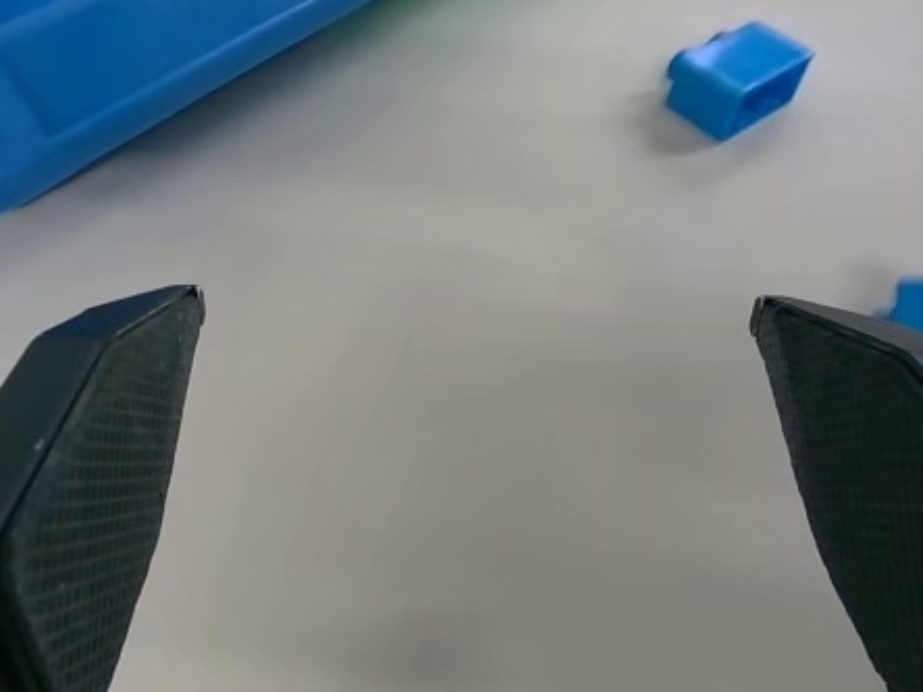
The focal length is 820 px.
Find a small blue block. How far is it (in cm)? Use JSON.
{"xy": [730, 80], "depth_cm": 20.0}
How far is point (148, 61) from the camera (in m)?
0.165
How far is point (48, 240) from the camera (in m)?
0.171
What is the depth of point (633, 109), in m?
0.209
